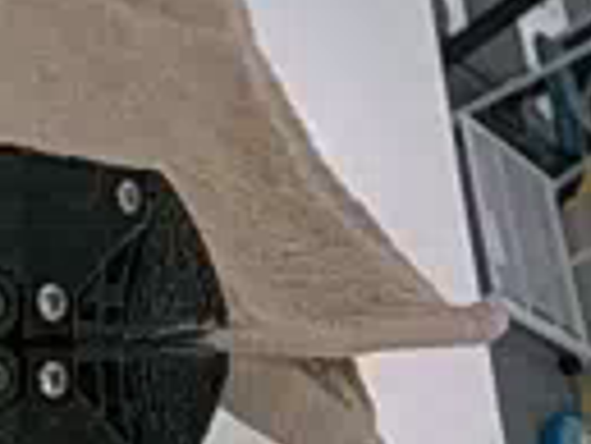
> what depth is the spot at column 103, row 84 at
Report lengths in millimeters.
359mm.
> Identify the one closer to the camera: the spot at column 460, row 414 or the spot at column 497, row 226.
The spot at column 460, row 414.
> what is distance of the spot at column 391, row 171 to the camera
Report lengths in millimeters.
523mm.
> Which has more distance from the camera: the spot at column 419, row 176 or the spot at column 483, row 286?
The spot at column 483, row 286.
> Please estimate how far the spot at column 103, row 84 lies from the spot at column 497, row 226. Report lengths in millimeters.
1982mm.
